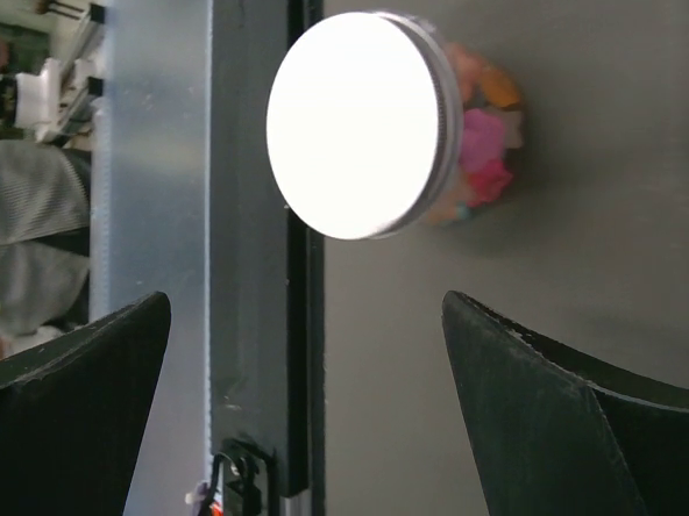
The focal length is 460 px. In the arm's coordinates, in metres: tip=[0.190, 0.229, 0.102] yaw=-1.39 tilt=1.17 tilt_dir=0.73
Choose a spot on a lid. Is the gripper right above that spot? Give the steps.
Lid: at (364, 108)
Spot straight below the gripper: (466, 289)
Offset right in the picture ~ 0.002 m
Offset up in the picture ~ 0.069 m
Picture right, in the arm's axes = (cos(yaw), sin(yaw)) = (cos(-1.39), sin(-1.39)) = (0.180, -0.984)
Picture up, in the arm's axes = (-sin(yaw), cos(yaw)) = (0.984, 0.180)
Move = offset right * picture right + offset up * picture up = 0.002 * (0.180, -0.984) + 0.069 * (0.984, 0.180) = (0.068, 0.010) m
New position = tip + move = (0.190, 0.229) + (0.068, 0.010) = (0.258, 0.239) m
Length of the move = sqrt(0.068**2 + 0.010**2) = 0.069 m
Lined up (within 0.02 m)? 0.069 >= 0.02, so no
